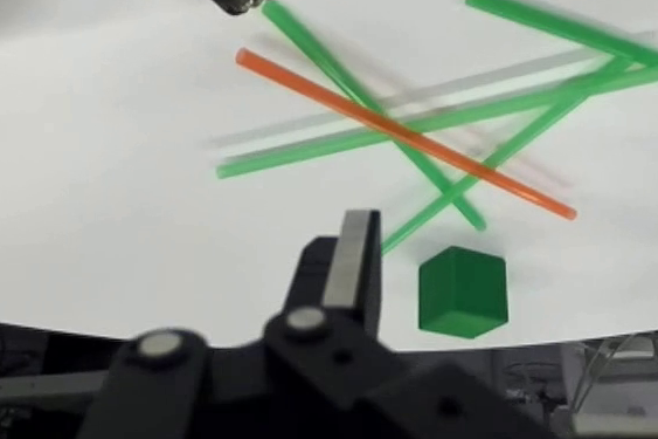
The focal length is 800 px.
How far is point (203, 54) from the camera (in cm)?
38.1
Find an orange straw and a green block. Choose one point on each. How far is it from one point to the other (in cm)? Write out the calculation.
Orange straw: at (247, 59), depth ≈ 34.6 cm
Green block: at (461, 279), depth ≈ 57.1 cm
Difference across the image ≈ 16.5 cm
Depth difference = 57.1 - 34.6 = 22.5 cm
Distance = sqrt(difference across the image^2 + depth difference^2) = sqrt(16.5^2 + 22.5^2) = 27.9 cm
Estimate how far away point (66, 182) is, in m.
0.491
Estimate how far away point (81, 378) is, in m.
2.277
